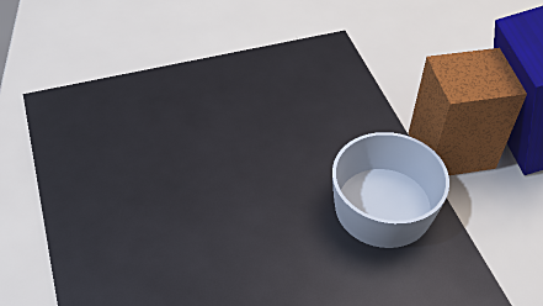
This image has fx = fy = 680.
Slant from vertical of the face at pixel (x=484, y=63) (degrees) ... 90
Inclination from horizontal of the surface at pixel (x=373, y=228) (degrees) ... 83
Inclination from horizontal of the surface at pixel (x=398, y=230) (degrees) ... 84
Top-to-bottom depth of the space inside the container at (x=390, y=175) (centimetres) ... 3.3
